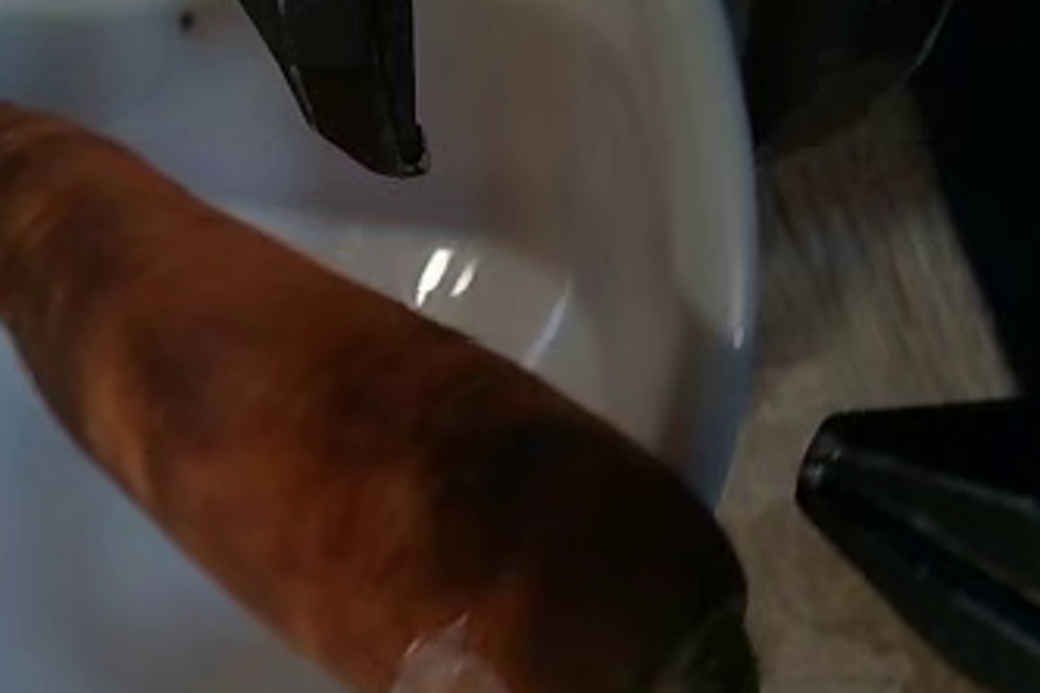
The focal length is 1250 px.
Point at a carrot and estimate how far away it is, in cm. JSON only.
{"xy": [385, 485], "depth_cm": 8.4}
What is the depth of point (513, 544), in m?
0.081
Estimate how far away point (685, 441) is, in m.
0.103
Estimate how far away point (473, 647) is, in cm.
8.3
